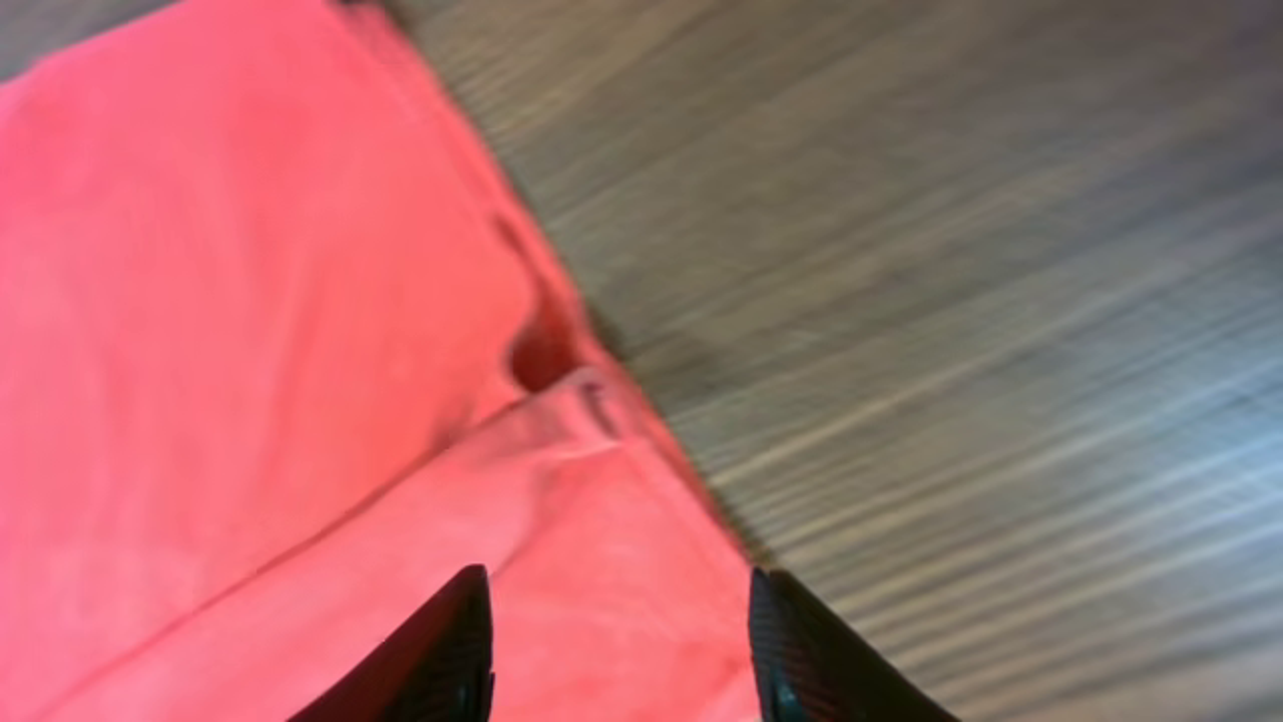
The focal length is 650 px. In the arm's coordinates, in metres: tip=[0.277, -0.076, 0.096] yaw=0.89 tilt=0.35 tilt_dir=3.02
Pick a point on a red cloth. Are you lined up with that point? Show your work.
Red cloth: pixel (323, 412)
Spot straight below the gripper: (703, 426)
Offset right in the picture: about -0.135 m
Offset up in the picture: about -0.002 m
Picture right, in the arm's axes = (cos(yaw), sin(yaw)) = (cos(0.89), sin(0.89)) = (0.629, 0.777)
Picture up, in the arm's axes = (-sin(yaw), cos(yaw)) = (-0.777, 0.629)
Move = offset right * picture right + offset up * picture up = -0.135 * (0.629, 0.777) + (-0.002) * (-0.777, 0.629) = (-0.083, -0.106) m
Goal = tip + move = (0.277, -0.076) + (-0.083, -0.106) = (0.194, -0.182) m
Distance to move = sqrt((-0.083)^2 + (-0.106)^2) = 0.135 m
Lined up (within 0.02 m)? 0.135 >= 0.02, so no
